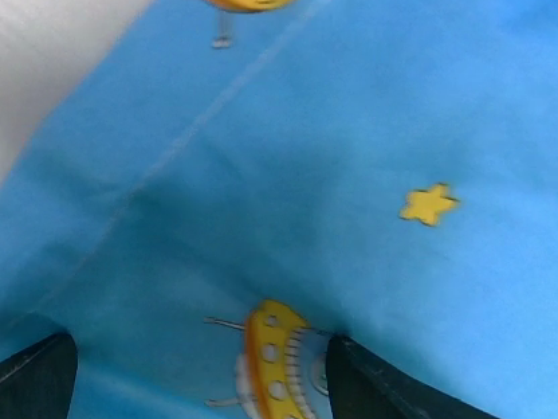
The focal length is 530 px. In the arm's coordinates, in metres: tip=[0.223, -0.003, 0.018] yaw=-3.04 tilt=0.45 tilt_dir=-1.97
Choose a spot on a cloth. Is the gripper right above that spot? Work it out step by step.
Cloth: at (400, 160)
Going straight down, the gripper lands at: (199, 342)
Gap right in the picture: about 0.052 m
Gap up in the picture: about 0.050 m
Picture right, in the arm's axes = (cos(yaw), sin(yaw)) = (cos(-3.04), sin(-3.04)) = (-0.995, -0.101)
Picture up, in the arm's axes = (-sin(yaw), cos(yaw)) = (0.101, -0.995)
Move = gap right * picture right + gap up * picture up = 0.052 * (-0.995, -0.101) + 0.050 * (0.101, -0.995) = (-0.047, -0.055) m
New position = tip + move = (0.223, -0.003) + (-0.047, -0.055) = (0.176, -0.058) m
Distance to move = sqrt((-0.047)^2 + (-0.055)^2) = 0.072 m
Lined up (within 0.02 m)? 0.072 >= 0.02, so no
